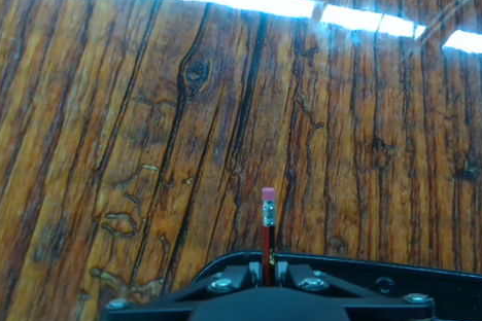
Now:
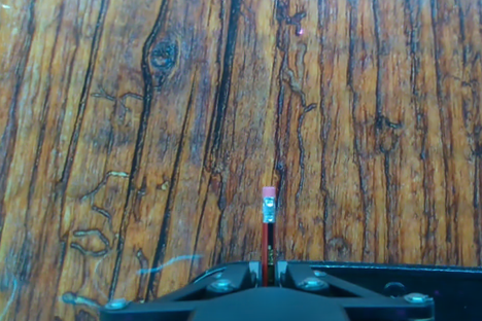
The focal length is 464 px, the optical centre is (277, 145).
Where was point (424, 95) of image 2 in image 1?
[413, 124]
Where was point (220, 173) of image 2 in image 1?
[238, 174]
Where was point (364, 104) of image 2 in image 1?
[363, 127]
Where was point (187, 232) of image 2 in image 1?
[207, 222]
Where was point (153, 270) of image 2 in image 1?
[174, 253]
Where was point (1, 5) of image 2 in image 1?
[60, 18]
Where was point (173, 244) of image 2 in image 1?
[193, 231]
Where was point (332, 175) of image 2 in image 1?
[334, 184]
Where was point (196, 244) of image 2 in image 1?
[213, 233]
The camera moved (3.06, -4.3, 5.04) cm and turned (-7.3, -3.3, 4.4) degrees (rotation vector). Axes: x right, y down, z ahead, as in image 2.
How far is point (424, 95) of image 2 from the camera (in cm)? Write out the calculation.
In image 1: (413, 124)
Lens distortion: small
Corrected for the turn = (413, 124) rotated by (7.3, 3.3, -4.4) degrees = (441, 51)
Shift in y = 51 - 95 = -44 px
Pixels from centre = 51 - 145 = -94 px
Depth = (focal length * move down - pixels from centre * move ahead) / shift = (464 * (-4.3) - (-94) * 5.04) / (-44) = (-1995.2 - (-473.76)) / (-44) = -1521.44 / (-44) = 34.6 cm
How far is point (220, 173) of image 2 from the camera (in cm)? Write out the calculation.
In image 1: (238, 174)
Lens distortion: small
Corrected for the turn = (238, 174) rotated by (7.3, 3.3, -4.4) degrees = (265, 117)
Shift in y = 117 - 173 = -56 px
Pixels from centre = 117 - 145 = -28 px
Depth = (focal length * move down - pixels from centre * move ahead) / shift = (464 * (-4.3) - (-28) * 5.04) / (-56) = (-1995.2 - (-141.12)) / (-56) = -1854.08 / (-56) = 33.1 cm
